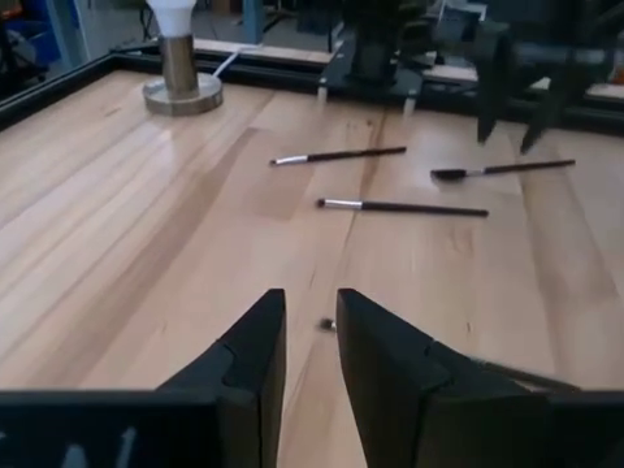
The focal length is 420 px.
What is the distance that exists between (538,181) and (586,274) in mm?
125

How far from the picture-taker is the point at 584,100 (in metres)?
0.52

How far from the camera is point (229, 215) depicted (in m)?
0.34

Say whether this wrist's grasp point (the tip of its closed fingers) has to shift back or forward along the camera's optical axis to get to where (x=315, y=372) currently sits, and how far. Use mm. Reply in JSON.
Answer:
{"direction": "forward", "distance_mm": 121}

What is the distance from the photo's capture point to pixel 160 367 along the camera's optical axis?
225 millimetres

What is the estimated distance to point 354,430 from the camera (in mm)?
207

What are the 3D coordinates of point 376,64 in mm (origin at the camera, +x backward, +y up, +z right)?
(-512, 202, 76)

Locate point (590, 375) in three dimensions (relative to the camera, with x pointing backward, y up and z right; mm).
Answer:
(-245, -78, 154)

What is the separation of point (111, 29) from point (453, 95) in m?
3.31

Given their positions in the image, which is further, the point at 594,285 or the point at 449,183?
the point at 449,183

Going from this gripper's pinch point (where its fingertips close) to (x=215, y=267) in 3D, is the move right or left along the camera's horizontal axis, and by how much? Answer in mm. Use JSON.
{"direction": "left", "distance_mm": 68}

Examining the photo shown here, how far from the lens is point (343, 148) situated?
43.1 cm

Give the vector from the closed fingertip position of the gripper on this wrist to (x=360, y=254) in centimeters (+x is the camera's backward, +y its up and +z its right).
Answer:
(-20.0, 0.5, 3.4)

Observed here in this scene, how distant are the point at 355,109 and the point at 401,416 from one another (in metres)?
0.48

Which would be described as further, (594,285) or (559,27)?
(559,27)

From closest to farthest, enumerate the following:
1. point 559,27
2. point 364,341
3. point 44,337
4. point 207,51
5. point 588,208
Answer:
point 364,341 → point 44,337 → point 559,27 → point 588,208 → point 207,51

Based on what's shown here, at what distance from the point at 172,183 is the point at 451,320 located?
25.0cm

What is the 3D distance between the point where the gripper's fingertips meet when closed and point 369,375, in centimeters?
3.0

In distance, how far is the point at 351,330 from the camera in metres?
0.09

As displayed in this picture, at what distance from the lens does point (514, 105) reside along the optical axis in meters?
0.51

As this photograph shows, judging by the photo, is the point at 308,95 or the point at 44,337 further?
the point at 308,95

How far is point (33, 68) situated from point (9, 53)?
0.571 ft

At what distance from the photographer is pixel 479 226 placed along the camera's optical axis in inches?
13.58

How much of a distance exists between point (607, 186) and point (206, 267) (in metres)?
0.37

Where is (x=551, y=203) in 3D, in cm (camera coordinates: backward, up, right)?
(-38.0, 2.6, 20.6)

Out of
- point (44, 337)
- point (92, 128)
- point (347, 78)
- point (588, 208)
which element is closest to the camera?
point (44, 337)

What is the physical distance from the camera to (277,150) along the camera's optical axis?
1.382 ft
